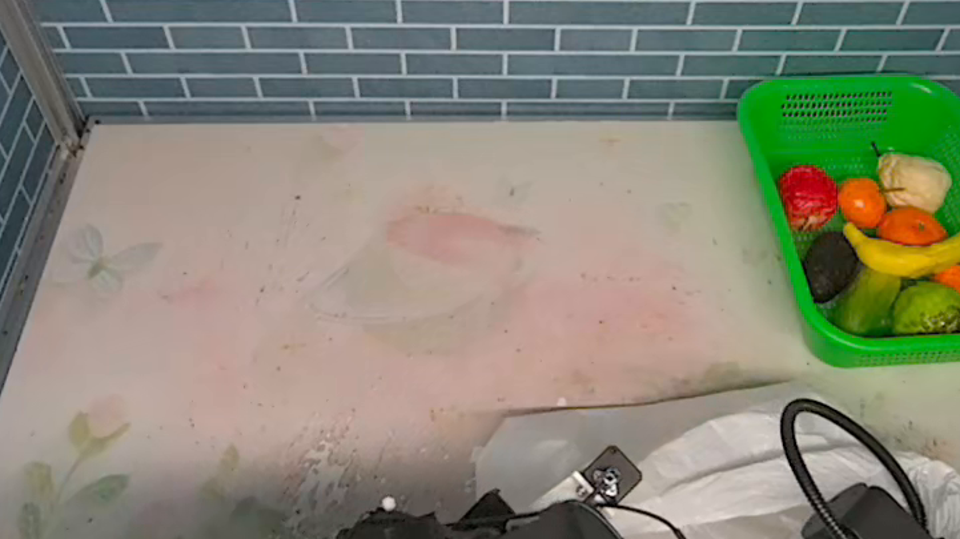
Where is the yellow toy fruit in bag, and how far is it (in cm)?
(879, 260), 101.5 cm
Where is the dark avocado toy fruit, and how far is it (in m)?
(832, 260), 1.041 m
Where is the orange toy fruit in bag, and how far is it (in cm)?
(908, 224), 107.5 cm
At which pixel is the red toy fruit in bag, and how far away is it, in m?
(810, 194), 1.092 m
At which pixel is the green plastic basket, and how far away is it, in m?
(900, 225), 1.073 m
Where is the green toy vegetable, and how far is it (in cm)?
(867, 305), 100.7 cm
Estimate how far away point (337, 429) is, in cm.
97.0
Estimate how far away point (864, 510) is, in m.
0.638
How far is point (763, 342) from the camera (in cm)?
104.7
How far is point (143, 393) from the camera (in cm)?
99.9
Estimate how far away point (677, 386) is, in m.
1.008
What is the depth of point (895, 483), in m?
0.748
